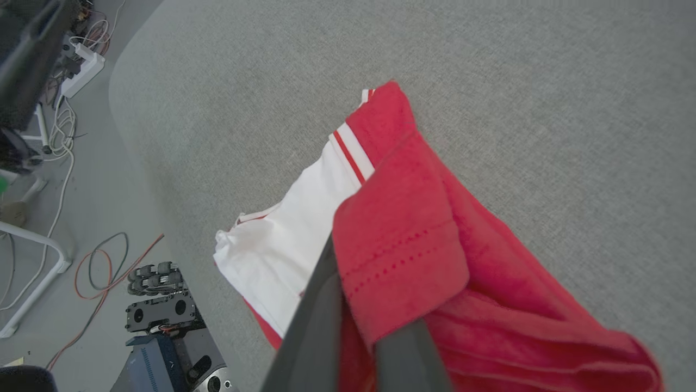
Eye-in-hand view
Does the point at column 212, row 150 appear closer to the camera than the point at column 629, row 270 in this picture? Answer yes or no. No
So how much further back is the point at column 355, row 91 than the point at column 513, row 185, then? 0.05 metres
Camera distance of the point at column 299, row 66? 0.24 metres
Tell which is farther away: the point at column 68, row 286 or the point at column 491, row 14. The point at column 68, row 286
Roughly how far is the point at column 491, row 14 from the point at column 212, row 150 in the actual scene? 0.26 metres
